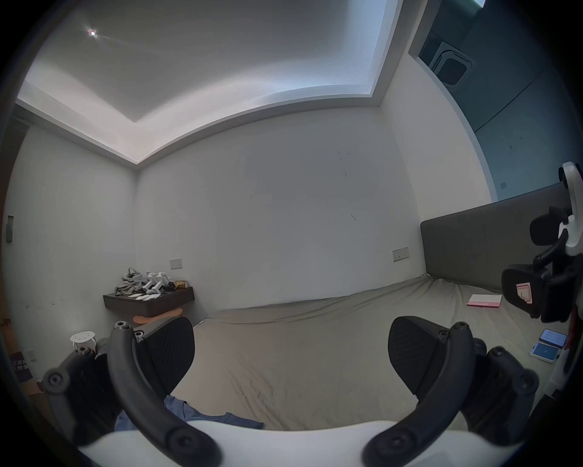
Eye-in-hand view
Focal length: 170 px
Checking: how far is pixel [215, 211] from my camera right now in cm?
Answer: approximately 154 cm
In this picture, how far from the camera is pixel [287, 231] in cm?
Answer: approximately 146 cm
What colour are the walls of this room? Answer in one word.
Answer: White
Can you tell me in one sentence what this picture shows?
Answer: A wide-angle view of a bedroom with a large bed against the wall, a small cluttered shelf in the corner, and black gripper fingers in the foreground.
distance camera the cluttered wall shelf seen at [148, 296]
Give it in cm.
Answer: approximately 101 cm
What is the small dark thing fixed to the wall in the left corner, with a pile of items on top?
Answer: A wall-mounted shelf
